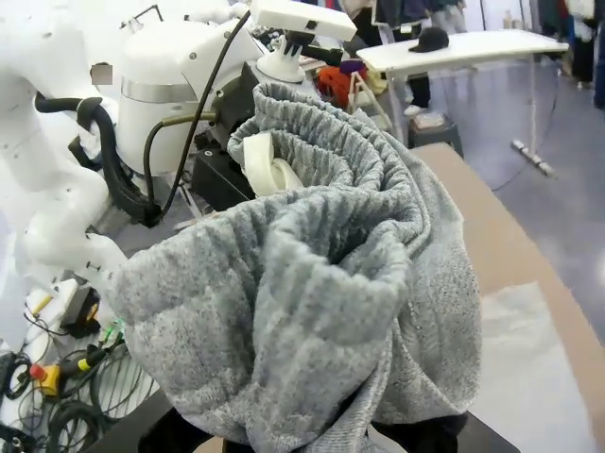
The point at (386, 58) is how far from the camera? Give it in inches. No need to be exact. 61 in
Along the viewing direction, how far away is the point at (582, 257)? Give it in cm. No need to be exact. 126 cm
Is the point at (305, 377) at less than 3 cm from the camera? nope
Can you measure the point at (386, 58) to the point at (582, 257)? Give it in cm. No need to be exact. 140 cm
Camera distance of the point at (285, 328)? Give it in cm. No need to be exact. 7 cm
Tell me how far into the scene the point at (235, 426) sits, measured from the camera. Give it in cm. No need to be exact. 7 cm
